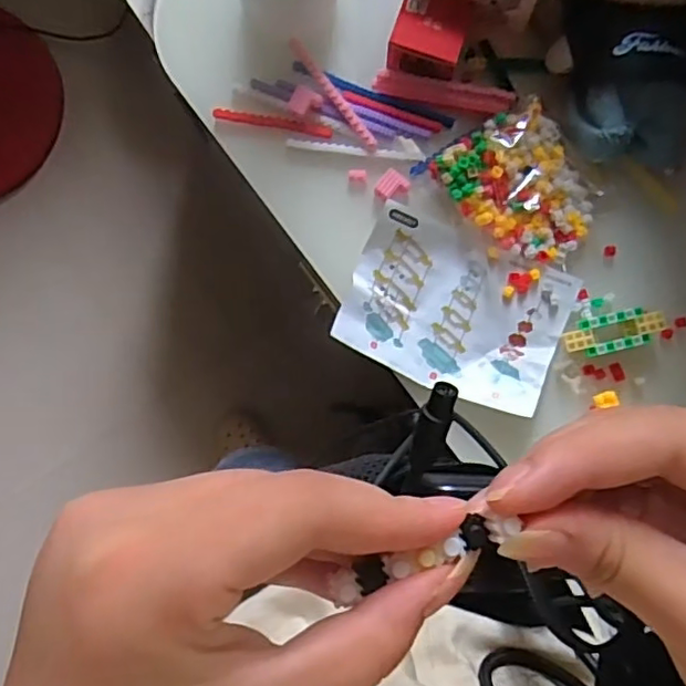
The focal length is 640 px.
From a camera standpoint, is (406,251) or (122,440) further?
(122,440)

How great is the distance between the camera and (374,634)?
146 mm

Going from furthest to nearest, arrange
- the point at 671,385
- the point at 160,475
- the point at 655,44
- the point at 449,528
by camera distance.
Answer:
1. the point at 160,475
2. the point at 671,385
3. the point at 655,44
4. the point at 449,528

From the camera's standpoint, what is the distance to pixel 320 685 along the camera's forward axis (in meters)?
0.140

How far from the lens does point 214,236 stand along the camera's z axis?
1.285m

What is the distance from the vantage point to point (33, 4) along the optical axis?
55.36 inches

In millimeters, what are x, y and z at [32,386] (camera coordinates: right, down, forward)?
(-652, 92, 1351)

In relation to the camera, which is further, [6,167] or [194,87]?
[6,167]

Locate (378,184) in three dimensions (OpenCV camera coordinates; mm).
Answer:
(28, -123, 500)

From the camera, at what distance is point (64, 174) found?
130.0 cm

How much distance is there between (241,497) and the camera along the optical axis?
13.5 cm

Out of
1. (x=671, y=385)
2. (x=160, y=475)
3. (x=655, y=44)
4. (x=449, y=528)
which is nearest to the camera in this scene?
(x=449, y=528)

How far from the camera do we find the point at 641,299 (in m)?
0.505

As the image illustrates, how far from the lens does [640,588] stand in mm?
156

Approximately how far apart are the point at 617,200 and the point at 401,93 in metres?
0.191

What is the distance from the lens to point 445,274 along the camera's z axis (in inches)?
19.99

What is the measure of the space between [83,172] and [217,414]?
55.7 cm

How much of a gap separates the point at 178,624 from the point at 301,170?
1.430 feet

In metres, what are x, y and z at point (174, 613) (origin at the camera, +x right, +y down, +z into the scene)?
(-0.032, 0.051, 0.122)

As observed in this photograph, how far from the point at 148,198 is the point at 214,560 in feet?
4.159

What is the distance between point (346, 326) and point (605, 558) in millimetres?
336

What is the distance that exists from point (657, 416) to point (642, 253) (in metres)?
0.399
